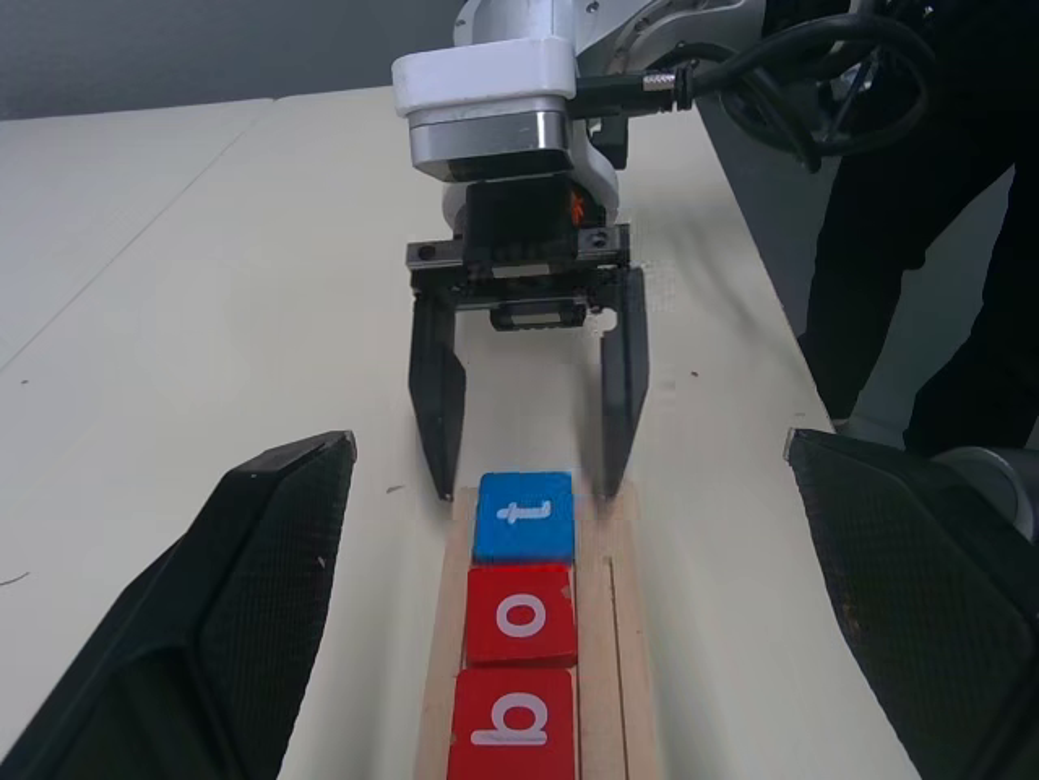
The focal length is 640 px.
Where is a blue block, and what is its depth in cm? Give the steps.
Position in the image: (525, 511)
Edges: (478, 518), (573, 518)
Apparent span = 573 - 478 = 95 px
True span: about 3.0 cm
Depth = focal length * true span / apparent span = 640 * 3.0 / 95 = 20.2 cm
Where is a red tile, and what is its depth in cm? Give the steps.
Position in the image: (521, 624)
Edges: (466, 615), (573, 615)
Apparent span = 573 - 466 = 107 px
True span: about 3.0 cm
Depth = focal length * true span / apparent span = 640 * 3.0 / 107 = 17.9 cm
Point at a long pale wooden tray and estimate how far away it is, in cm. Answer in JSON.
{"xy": [614, 686], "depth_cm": 17.3}
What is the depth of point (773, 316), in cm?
29.5
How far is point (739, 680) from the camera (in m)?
0.177
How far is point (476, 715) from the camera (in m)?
0.161
